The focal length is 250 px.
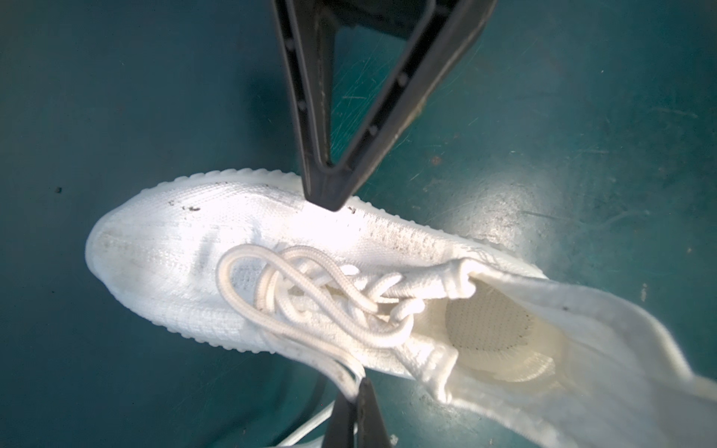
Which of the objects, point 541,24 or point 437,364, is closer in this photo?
point 437,364

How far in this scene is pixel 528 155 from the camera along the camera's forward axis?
0.166 meters

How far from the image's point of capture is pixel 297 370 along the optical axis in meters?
0.154

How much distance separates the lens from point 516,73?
167mm

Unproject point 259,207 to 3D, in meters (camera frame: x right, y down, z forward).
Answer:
(-0.045, -0.016, 0.119)

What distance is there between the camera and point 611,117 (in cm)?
17.0

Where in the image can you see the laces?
(311, 295)

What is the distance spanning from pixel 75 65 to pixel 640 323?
288mm

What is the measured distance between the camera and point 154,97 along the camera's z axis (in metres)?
0.154

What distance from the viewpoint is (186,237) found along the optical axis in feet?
0.392

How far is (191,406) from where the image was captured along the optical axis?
150 millimetres

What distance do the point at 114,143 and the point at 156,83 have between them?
42 mm

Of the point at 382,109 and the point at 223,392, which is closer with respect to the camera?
the point at 382,109

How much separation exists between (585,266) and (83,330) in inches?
12.48

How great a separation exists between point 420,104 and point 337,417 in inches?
3.50

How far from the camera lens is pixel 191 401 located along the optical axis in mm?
150

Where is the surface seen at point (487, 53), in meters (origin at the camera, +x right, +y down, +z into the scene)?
(0.089, -0.118, 0.166)

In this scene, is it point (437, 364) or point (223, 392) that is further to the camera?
point (223, 392)
